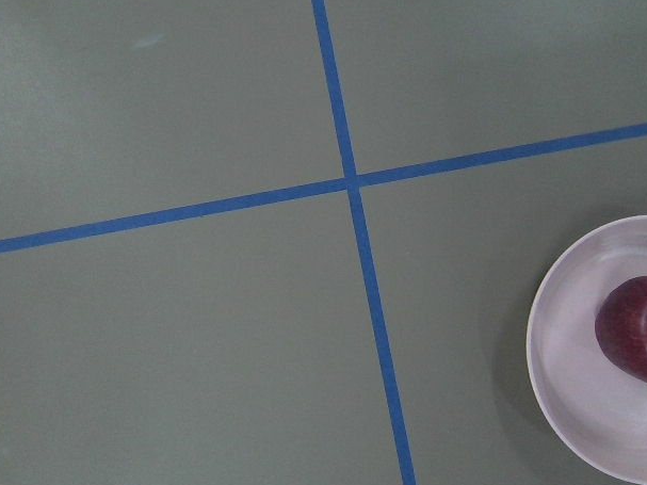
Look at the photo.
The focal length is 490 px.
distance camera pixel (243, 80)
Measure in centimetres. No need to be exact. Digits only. 40
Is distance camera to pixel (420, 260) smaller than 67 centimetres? Yes.
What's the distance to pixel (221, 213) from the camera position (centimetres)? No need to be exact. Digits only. 40
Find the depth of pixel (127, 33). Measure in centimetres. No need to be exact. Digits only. 41
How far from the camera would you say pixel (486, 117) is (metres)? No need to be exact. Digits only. 0.40
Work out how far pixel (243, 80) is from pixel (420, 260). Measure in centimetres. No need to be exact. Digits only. 20
